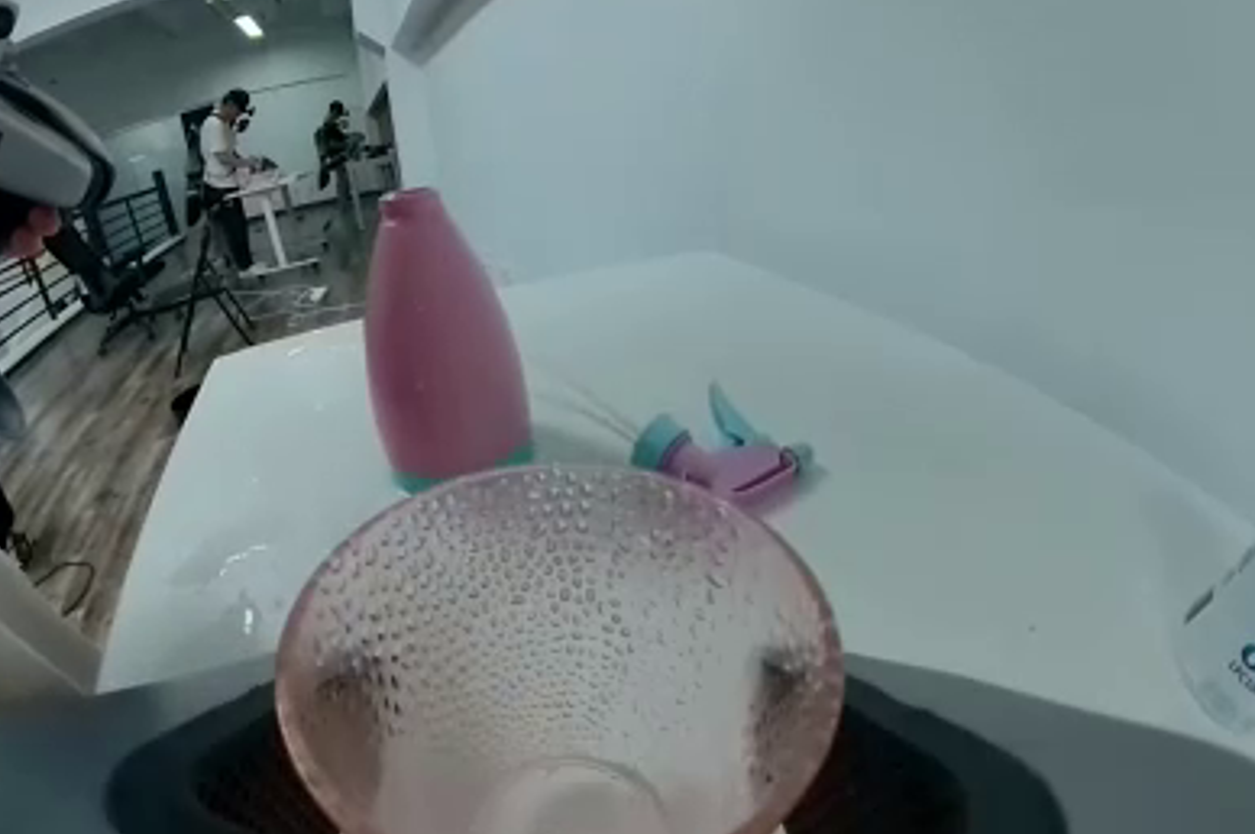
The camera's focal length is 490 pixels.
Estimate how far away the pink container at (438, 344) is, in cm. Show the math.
Physical size ≈ 6.8 cm
Opposite edges: (365, 351), (503, 316)
Apparent size = √((503 - 365)² + (351 - 316)²) = 142 px
Depth = focal length × physical size / apparent size = 490 × 6.8 / 142 = 23.5 cm
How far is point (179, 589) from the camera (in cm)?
20.4
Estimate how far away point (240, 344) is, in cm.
259.3
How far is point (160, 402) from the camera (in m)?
2.061
